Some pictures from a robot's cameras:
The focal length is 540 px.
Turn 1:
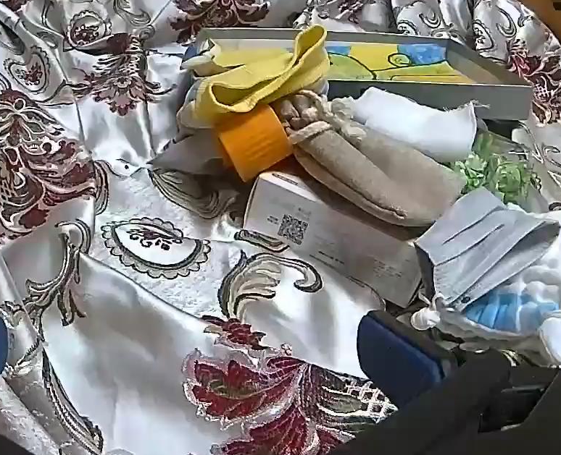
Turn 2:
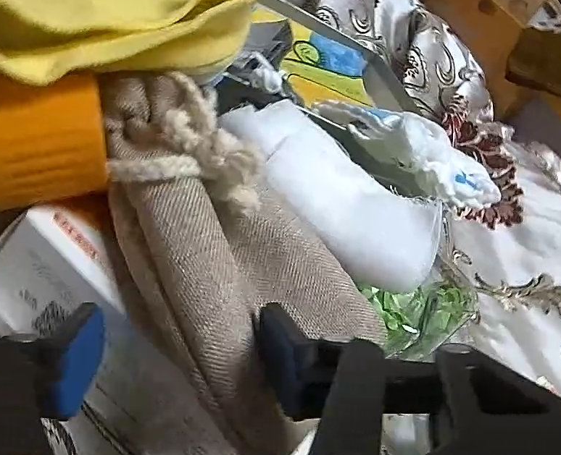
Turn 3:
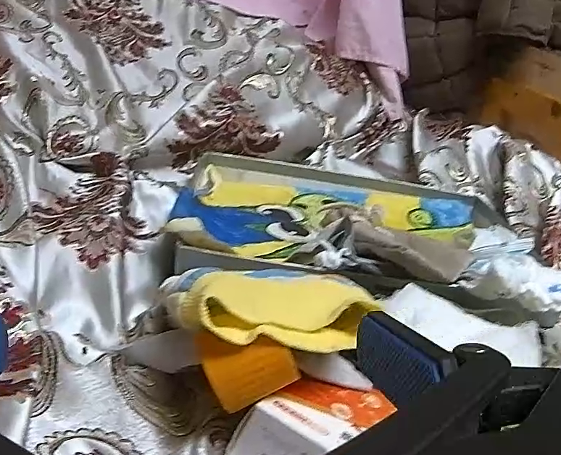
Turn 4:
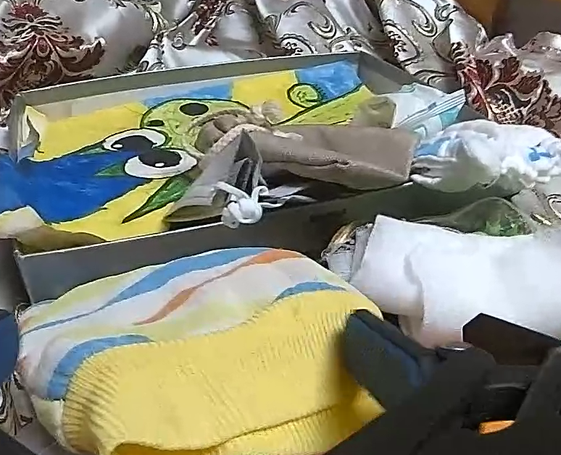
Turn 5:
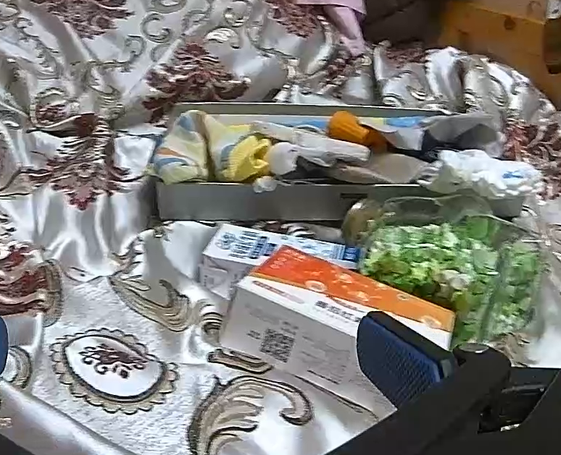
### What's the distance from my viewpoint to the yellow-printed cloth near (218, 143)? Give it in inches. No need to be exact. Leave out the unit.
18

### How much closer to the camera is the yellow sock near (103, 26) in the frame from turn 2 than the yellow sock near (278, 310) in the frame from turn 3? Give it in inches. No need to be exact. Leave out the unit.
5

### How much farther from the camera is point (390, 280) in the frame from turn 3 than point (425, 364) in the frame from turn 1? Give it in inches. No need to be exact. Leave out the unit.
13

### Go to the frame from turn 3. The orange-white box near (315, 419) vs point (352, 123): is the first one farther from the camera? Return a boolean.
False

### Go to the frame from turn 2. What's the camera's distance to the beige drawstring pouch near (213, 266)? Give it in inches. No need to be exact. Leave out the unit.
6

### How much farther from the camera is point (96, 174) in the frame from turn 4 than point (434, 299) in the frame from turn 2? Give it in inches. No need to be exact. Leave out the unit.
5

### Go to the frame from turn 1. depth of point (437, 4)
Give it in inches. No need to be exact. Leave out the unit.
33

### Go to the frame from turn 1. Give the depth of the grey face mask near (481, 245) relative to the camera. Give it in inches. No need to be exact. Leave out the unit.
13

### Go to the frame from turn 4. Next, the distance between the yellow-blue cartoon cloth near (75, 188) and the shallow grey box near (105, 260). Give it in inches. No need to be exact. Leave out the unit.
5

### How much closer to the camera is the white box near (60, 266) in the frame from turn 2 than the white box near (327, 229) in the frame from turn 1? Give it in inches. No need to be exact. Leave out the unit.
8

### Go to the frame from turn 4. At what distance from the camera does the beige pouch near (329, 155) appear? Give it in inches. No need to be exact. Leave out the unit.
12

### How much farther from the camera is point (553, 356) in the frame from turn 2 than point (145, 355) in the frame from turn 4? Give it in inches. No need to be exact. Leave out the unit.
11

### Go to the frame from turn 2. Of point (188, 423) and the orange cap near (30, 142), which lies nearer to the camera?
orange cap near (30, 142)

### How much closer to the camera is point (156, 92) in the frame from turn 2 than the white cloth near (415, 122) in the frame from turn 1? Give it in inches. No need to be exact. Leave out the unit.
9

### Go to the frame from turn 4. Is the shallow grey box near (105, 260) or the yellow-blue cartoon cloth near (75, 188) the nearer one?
shallow grey box

